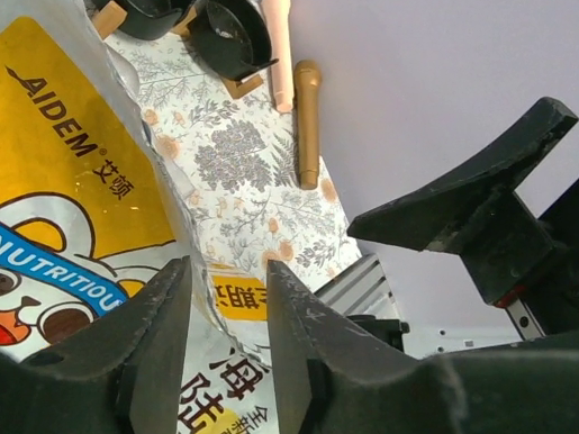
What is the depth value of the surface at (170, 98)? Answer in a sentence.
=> The surface at (170, 98) appears at a camera distance of 0.575 m.
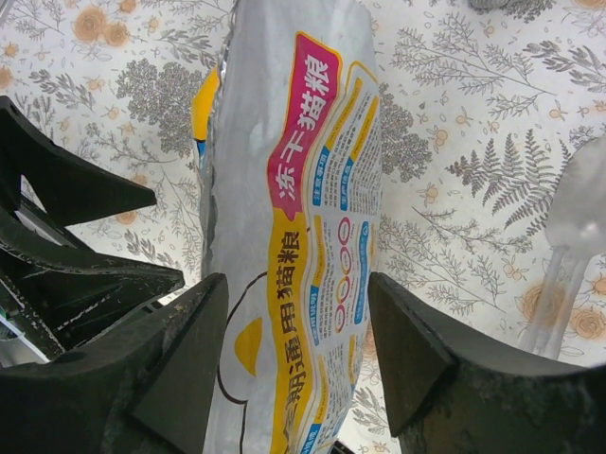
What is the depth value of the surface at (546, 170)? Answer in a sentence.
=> The surface at (546, 170) appears at a camera distance of 0.404 m.
